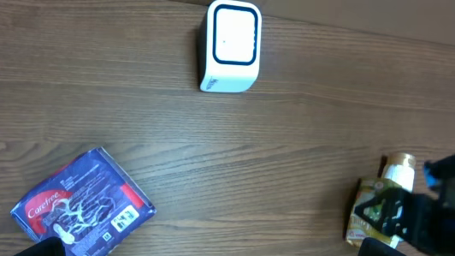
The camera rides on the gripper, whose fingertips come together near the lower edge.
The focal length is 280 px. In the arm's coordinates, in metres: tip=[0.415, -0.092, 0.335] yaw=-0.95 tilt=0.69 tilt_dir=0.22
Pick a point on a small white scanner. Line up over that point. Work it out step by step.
Small white scanner: pixel (228, 39)
Where the gripper would land: (138, 214)
Error right in the picture ≈ 0.118 m
Error up in the picture ≈ 0.260 m
Picture right, in the arm's axes = (cos(yaw), sin(yaw)) = (cos(-0.95), sin(-0.95)) = (0.582, -0.813)
Picture up, in the arm's axes = (-sin(yaw), cos(yaw)) = (0.813, 0.582)
Move = error right × picture right + error up × picture up = 0.118 × (0.582, -0.813) + 0.260 × (0.813, 0.582) = (0.280, 0.055) m
Goal = tip + move = (0.415, -0.092) + (0.280, 0.055) = (0.695, -0.037) m
Distance to move = √(0.280² + 0.055²) = 0.285 m
Lined up before moving (within 0.02 m)? 0.285 ≥ 0.02, so no
